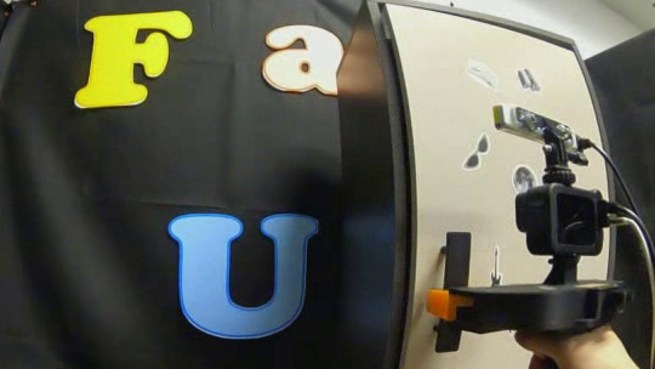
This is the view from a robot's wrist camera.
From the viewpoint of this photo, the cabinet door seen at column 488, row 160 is 45.7 cm away.
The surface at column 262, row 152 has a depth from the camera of 87.5 cm.
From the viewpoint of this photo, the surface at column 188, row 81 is 85.3 cm away.
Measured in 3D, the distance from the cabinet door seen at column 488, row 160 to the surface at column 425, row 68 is 14.8 cm.
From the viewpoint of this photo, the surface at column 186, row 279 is 78.0 cm away.
